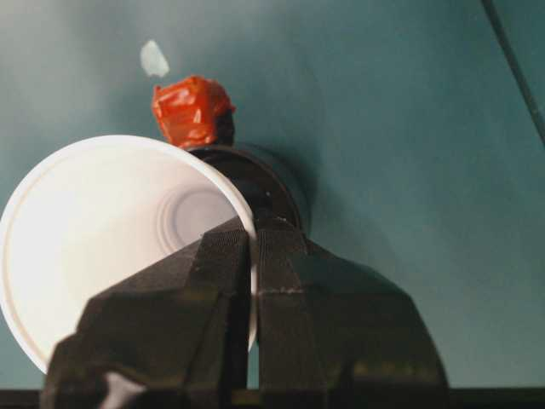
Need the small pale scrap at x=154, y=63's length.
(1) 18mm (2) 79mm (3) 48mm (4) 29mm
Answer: (1) 18mm
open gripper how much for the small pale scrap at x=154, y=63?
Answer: 12mm.
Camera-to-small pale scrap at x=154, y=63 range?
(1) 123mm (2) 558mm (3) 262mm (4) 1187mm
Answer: (3) 262mm
